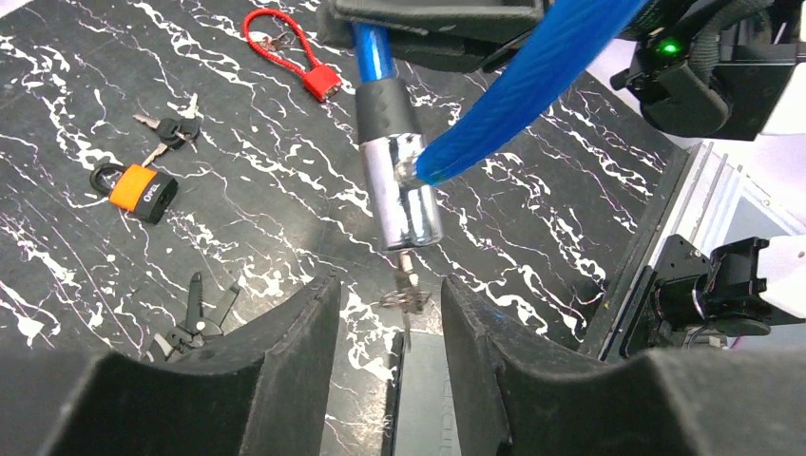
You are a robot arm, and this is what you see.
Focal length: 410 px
[request] Can you tell me which way the gripper should slide sideways to avoid the key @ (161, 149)?
[reply] right
[request] Should the lock be moved right or left so that it lands in the horizontal middle of the photo?
[reply] right
